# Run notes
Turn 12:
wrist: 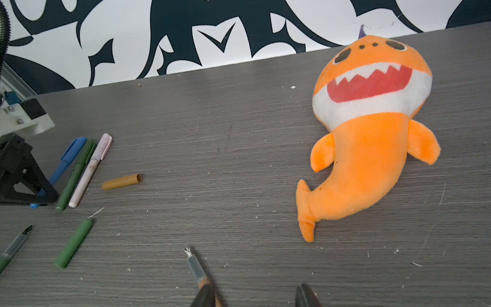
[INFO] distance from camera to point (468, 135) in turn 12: 27.0 centimeters
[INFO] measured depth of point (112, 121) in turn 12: 49.1 centimeters
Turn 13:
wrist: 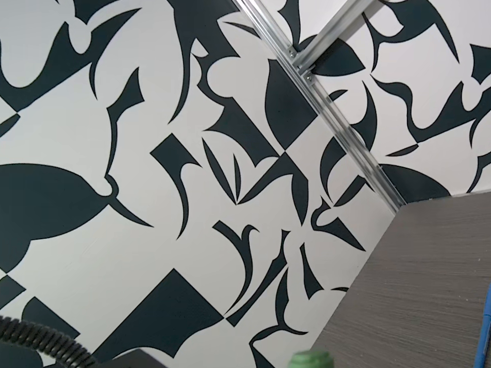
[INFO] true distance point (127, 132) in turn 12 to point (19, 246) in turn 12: 21.7 centimeters
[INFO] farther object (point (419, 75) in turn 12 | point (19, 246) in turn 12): Point (19, 246) in turn 12
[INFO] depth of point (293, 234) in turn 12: 25.0 centimeters
